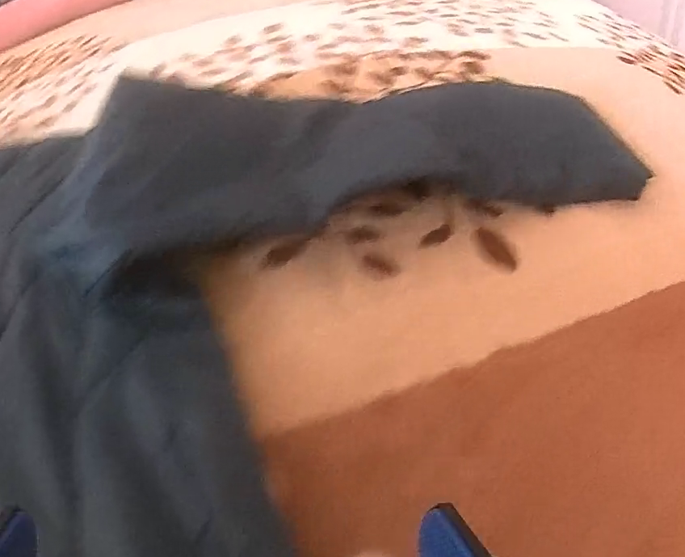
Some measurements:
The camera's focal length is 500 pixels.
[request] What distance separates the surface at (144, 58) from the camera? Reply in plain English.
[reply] The surface at (144, 58) has a depth from the camera of 54.7 centimeters.
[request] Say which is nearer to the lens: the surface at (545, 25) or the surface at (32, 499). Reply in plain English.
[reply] Measured from the camera, the closer of the surface at (545, 25) and the surface at (32, 499) is the surface at (32, 499).
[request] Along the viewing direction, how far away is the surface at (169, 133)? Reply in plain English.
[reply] In this image, the depth of the surface at (169, 133) is roughly 25.6 centimeters.
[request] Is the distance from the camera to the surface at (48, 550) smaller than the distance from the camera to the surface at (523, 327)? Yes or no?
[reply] Yes
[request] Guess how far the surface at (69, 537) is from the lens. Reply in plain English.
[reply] From the lens, the surface at (69, 537) is about 15.1 centimeters away.
